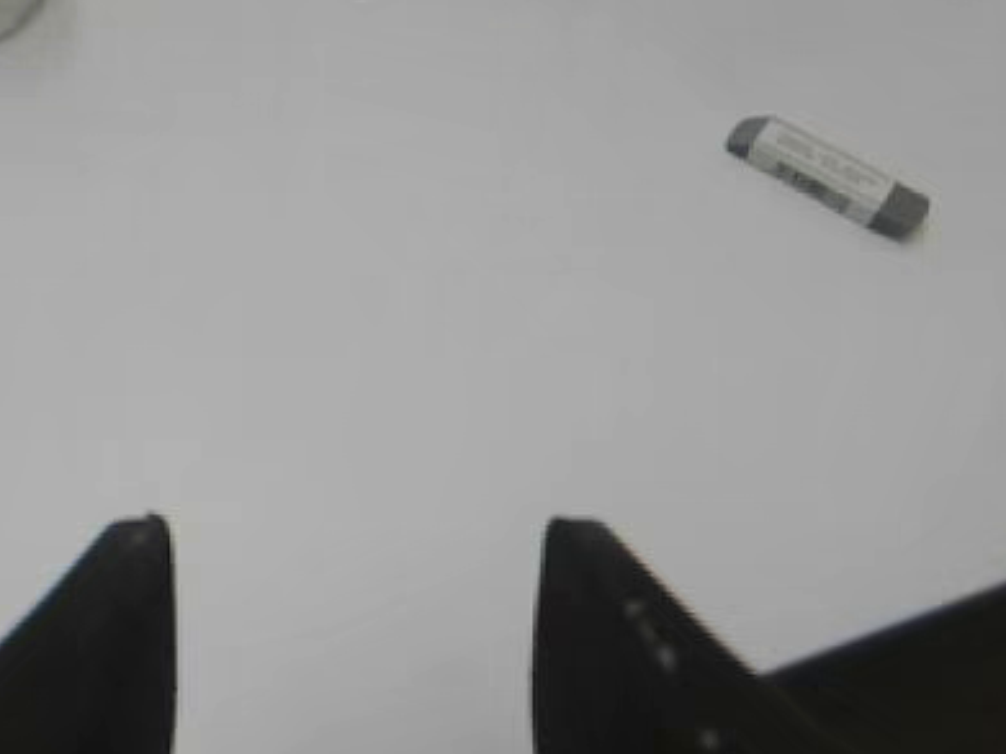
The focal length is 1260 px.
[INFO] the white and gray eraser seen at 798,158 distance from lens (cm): 42
